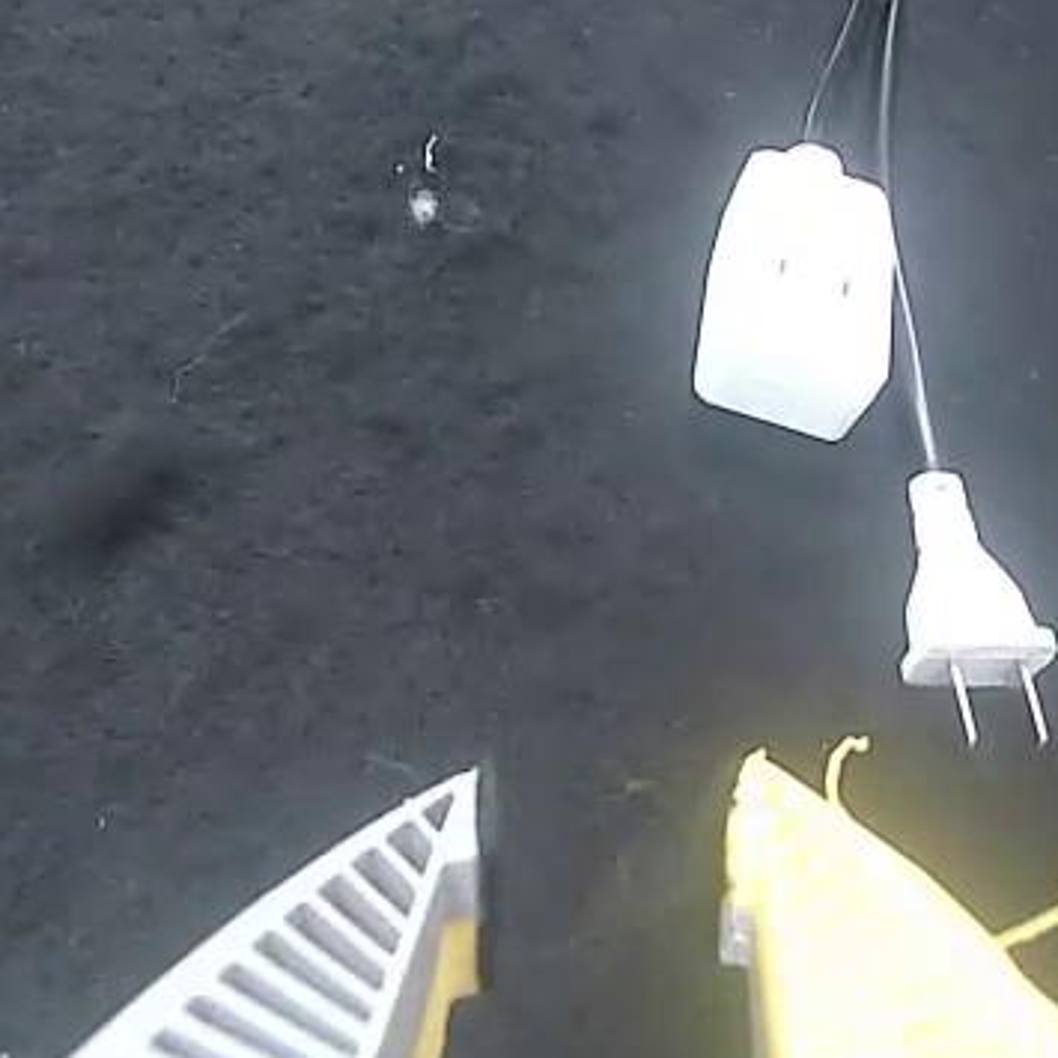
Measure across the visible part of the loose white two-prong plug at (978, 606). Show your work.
True size ≈ 2.1 cm
Edge pixels: (906, 604), (1031, 609)
Size in pixels = √((1031 − 906)² + (609 − 604)²) = 125 px
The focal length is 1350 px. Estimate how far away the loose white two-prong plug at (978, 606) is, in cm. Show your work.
Distance = focal length × true size ÷ size in pixels = 1350 × 2.1 ÷ 125 = 22.7 cm
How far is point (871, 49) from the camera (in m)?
0.301
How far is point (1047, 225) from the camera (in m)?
0.292
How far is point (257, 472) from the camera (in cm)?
21.4
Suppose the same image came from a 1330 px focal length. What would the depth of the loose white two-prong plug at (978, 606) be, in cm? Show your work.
Distance = focal length × true size ÷ size in pixels = 1330 × 2.1 ÷ 125 = 22.3 cm
